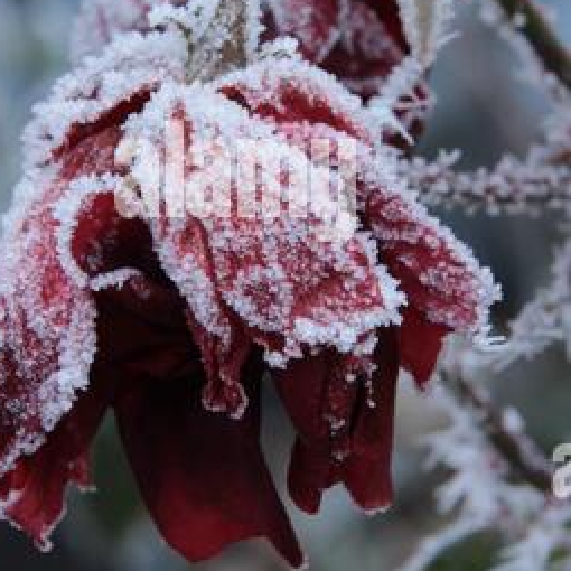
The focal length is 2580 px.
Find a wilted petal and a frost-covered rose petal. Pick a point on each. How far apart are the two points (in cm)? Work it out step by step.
Wilted petal: at (41, 307), depth ≈ 24.8 cm
Frost-covered rose petal: at (256, 249), depth ≈ 24.6 cm
Gap across the image ≈ 2.1 cm
Depth gap = 24.8 - 24.6 = 0.2 cm
Total distance = sqrt(gap across the image^2 + depth gap^2) = sqrt(2.1^2 + 0.2^2) = 2.1 cm
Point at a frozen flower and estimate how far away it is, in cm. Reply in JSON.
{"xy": [200, 285], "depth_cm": 24.5}
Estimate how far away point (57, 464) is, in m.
0.262
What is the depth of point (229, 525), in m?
0.267
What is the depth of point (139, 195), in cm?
25.2
